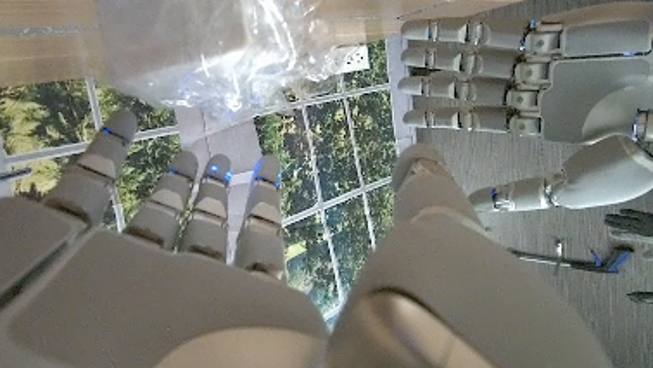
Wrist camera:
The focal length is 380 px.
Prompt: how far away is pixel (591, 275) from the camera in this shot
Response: Looks like 180.2 cm.

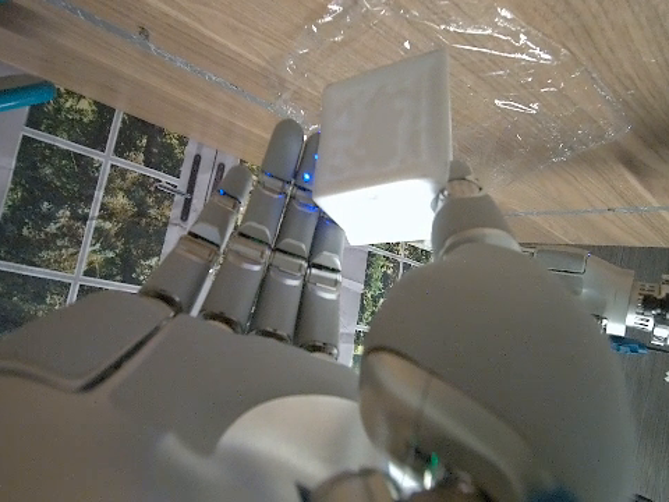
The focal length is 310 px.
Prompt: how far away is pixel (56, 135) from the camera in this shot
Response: Looks like 48.5 cm.

